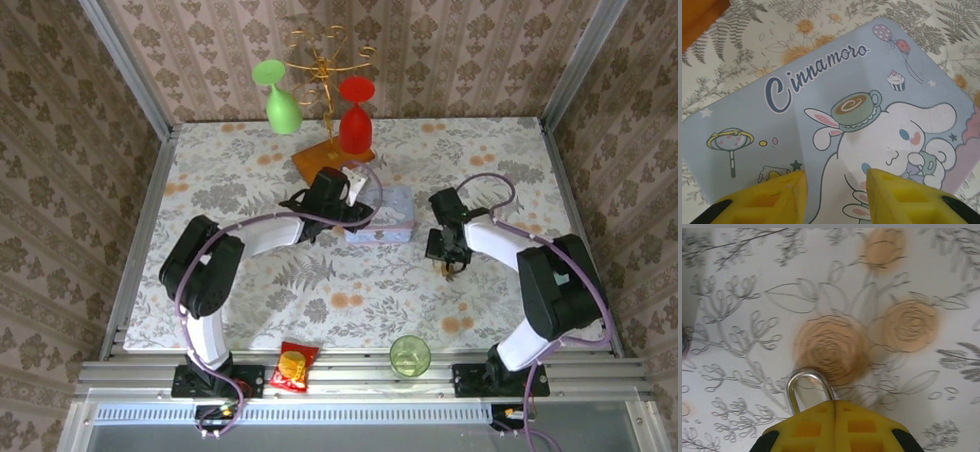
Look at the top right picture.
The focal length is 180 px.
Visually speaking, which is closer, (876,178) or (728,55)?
(876,178)

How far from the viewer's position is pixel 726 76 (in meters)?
0.186

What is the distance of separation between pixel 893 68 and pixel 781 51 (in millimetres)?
134

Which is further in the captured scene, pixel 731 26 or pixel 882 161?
pixel 731 26

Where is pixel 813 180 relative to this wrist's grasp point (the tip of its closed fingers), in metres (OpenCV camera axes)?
(-0.013, 0.005, 0.010)

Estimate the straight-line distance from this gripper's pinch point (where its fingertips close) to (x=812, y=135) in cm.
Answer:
3.0

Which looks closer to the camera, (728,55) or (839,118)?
(839,118)

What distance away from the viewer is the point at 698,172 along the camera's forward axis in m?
0.099

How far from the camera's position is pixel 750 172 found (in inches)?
3.91

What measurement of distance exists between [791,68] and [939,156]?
112 millimetres

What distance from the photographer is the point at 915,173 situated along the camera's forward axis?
107 mm

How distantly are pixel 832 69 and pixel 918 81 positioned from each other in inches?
2.54

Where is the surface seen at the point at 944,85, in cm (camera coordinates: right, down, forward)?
(8.3, -1.9, 13.3)

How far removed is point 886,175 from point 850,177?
0.030 m

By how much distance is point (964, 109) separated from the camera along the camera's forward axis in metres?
0.125

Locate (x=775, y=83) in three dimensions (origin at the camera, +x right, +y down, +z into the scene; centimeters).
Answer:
(-3.8, -1.9, 11.9)

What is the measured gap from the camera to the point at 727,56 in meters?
0.194

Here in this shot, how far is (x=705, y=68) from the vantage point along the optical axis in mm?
184

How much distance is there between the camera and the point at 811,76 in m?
0.125

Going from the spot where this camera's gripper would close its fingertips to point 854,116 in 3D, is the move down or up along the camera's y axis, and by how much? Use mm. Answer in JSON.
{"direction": "up", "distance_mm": 31}

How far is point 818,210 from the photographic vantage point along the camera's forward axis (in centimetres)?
10.2

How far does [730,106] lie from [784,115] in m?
0.034

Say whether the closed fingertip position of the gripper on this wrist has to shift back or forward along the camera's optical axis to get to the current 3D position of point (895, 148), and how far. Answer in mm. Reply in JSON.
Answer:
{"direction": "forward", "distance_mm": 19}

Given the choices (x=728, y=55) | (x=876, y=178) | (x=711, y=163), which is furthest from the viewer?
(x=728, y=55)

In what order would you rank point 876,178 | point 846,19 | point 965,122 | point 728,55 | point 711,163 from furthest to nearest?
point 846,19 → point 728,55 → point 965,122 → point 711,163 → point 876,178

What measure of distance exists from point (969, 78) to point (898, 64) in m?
0.185

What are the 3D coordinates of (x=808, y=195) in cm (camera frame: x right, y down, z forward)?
(-1.4, 4.7, 10.3)
